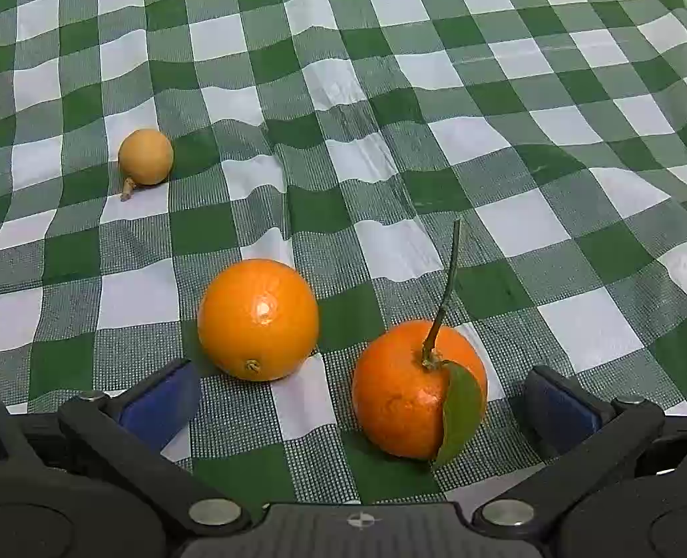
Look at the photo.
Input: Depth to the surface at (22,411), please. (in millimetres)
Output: Around 140 millimetres.
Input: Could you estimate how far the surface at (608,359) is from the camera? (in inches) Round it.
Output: Looks like 6 inches.
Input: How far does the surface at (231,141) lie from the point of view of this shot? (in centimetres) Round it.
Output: That's 24 centimetres.
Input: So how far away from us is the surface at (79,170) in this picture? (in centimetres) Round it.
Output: Roughly 23 centimetres.
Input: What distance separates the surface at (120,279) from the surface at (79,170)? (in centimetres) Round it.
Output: 9 centimetres or so.
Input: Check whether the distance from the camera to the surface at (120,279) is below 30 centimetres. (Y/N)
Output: Y.
